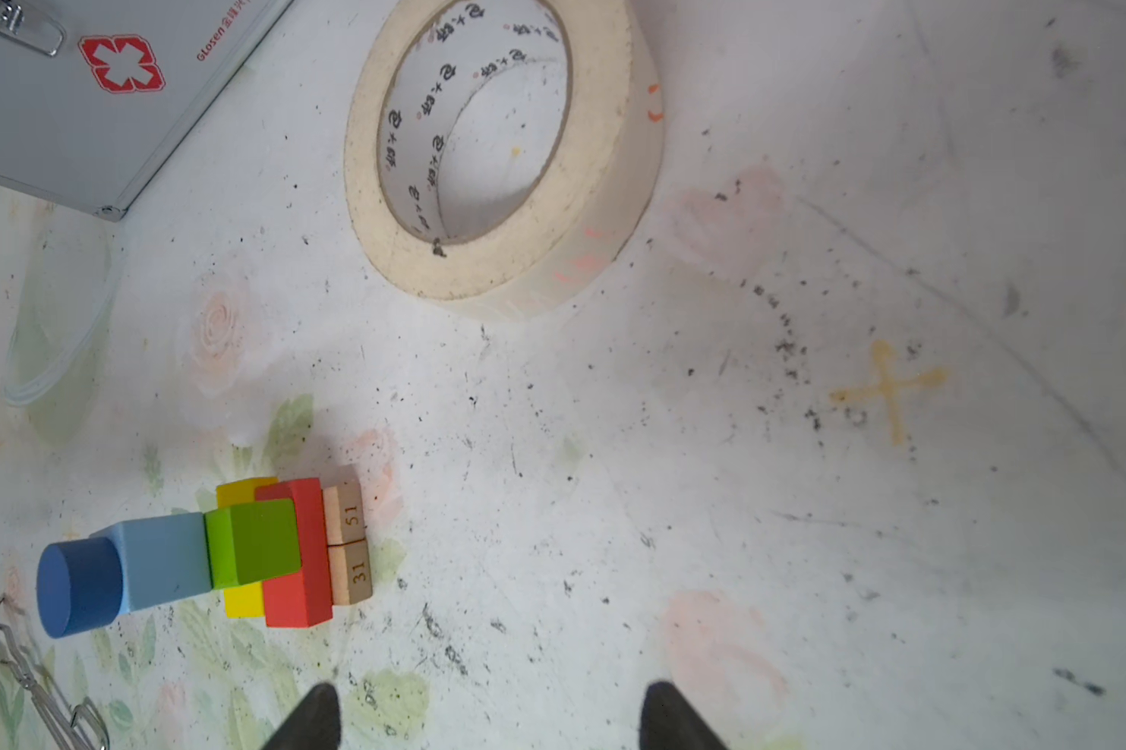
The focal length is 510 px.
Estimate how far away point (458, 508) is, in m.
0.214
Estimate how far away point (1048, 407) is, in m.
0.124
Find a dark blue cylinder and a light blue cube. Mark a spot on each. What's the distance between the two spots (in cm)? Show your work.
Dark blue cylinder: at (77, 581), depth ≈ 17.0 cm
Light blue cube: at (158, 543), depth ≈ 19.2 cm
Offset in the image plane ≈ 1.5 cm
Depth offset = 19.2 - 17.0 = 2.2 cm
Distance = √(offset in the image plane² + depth offset²) = √(1.5² + 2.2²) = 2.7 cm
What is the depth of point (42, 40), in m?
0.255
